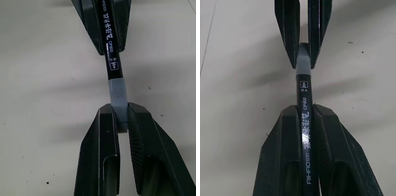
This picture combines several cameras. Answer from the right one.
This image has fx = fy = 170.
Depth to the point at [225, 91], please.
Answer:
8.3 inches.
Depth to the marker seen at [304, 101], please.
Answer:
3.7 inches.
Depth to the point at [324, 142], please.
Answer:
2.6 inches.
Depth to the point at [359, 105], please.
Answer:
5.8 inches.
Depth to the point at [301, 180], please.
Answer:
2.8 inches.
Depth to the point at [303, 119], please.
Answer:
3.4 inches.
